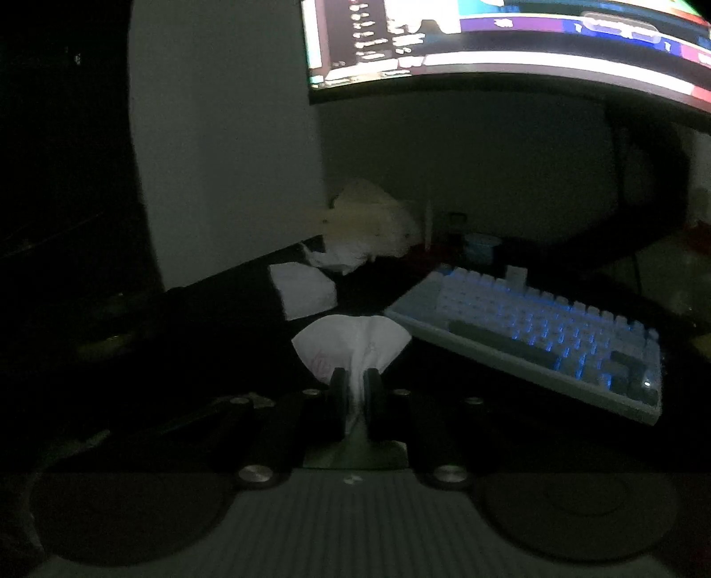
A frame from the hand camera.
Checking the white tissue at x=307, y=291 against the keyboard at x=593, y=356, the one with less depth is the keyboard.
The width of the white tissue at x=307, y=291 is 7 cm.
